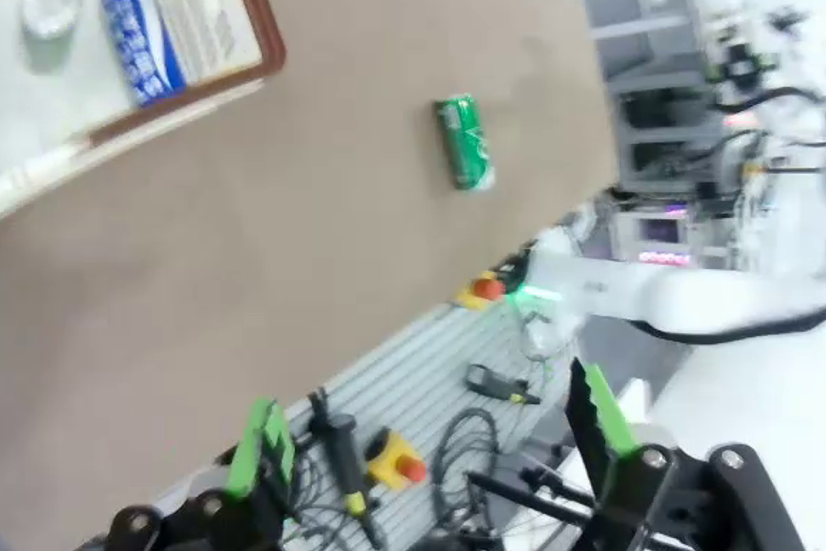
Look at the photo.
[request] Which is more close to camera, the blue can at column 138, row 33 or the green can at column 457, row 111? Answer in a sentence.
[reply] Looking at the blue can at column 138, row 33 and the green can at column 457, row 111, what sits nearer the lens is the blue can.
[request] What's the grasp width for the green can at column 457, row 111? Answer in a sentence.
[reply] The green can at column 457, row 111 has a width of 5.3 centimeters.
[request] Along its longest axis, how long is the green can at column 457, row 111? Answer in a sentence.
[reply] The overall length of the green can at column 457, row 111 works out to 13.1 centimeters.
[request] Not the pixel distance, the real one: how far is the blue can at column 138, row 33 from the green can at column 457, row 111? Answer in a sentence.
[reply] The Euclidean distance from the blue can at column 138, row 33 to the green can at column 457, row 111 measures 41.3 centimeters.
